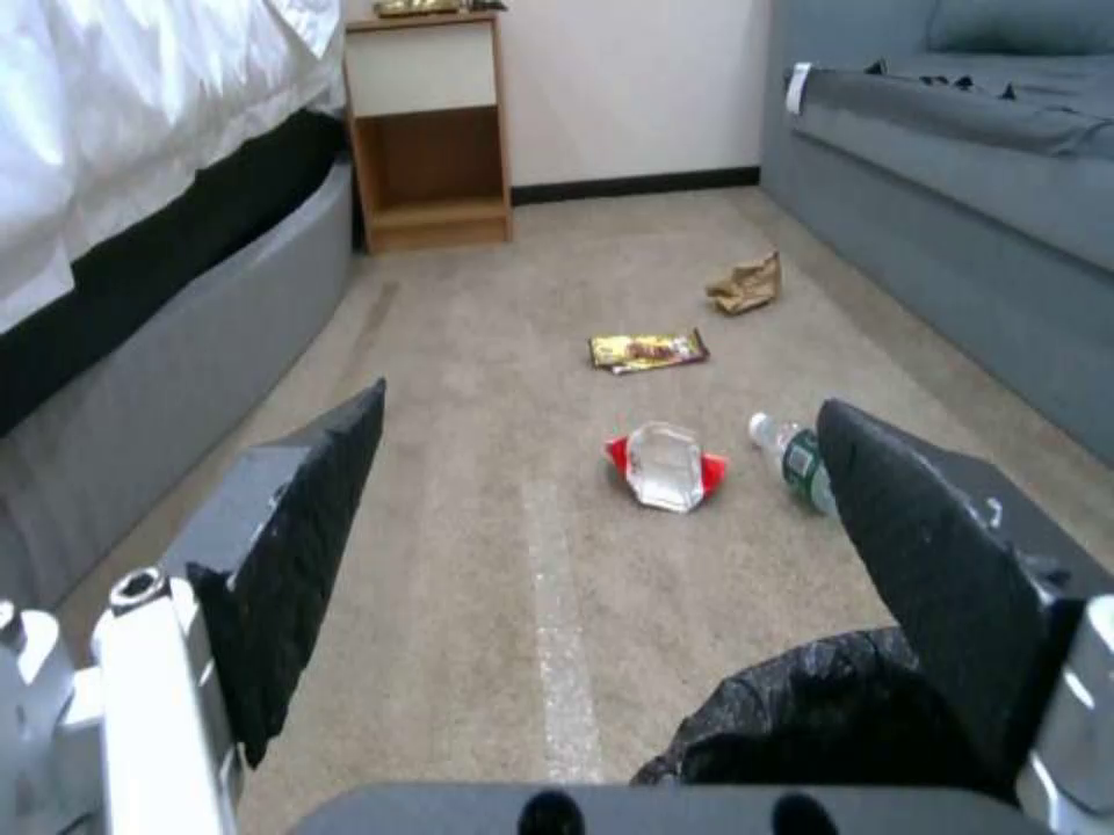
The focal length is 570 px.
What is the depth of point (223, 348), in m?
0.881
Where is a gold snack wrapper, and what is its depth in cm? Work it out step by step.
Location: (624, 355)
Edge pixels: (591, 356), (706, 347)
Apparent size = √((706 − 591)² + (356 − 347)²) = 115 px
Physical size ≈ 20.9 cm
Depth = focal length × physical size / apparent size = 570 × 20.9 / 115 = 103.6 cm
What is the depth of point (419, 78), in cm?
140.3
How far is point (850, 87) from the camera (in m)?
1.230
